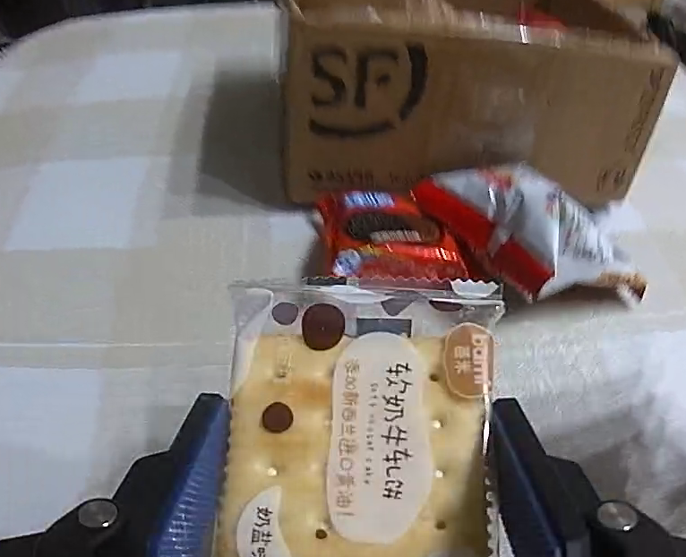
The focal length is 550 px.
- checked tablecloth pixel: (16, 278)
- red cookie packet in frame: yes
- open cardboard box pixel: (464, 98)
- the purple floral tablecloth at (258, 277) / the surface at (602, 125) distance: not found
